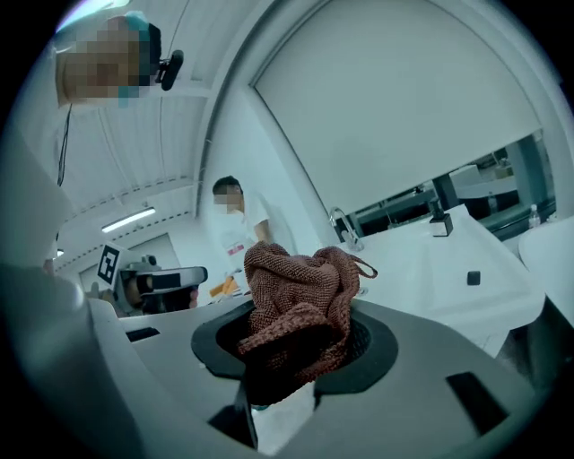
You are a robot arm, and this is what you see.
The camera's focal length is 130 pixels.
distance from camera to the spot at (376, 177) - 65 centimeters
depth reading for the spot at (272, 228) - 95 centimeters
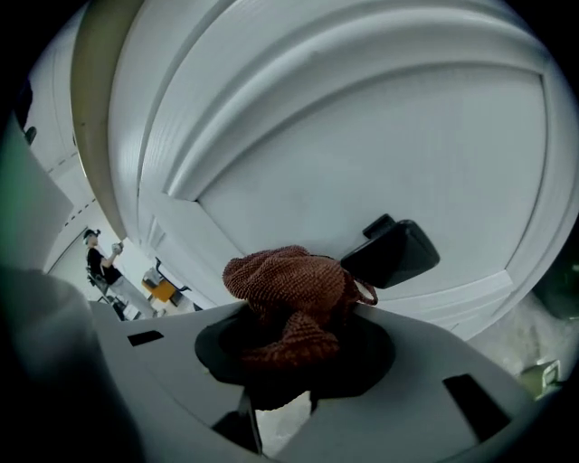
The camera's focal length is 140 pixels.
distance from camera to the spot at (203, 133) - 4 centimeters
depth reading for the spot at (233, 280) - 8 centimeters
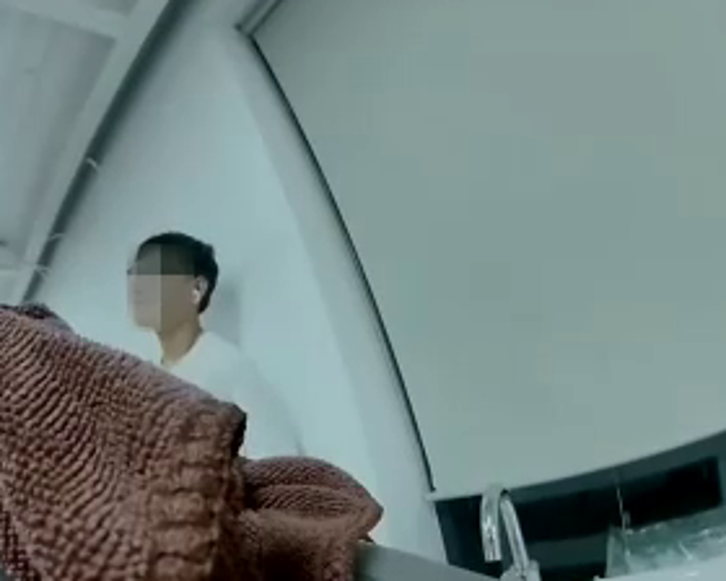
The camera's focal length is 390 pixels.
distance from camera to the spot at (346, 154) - 106 centimeters
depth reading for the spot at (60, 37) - 112 centimeters
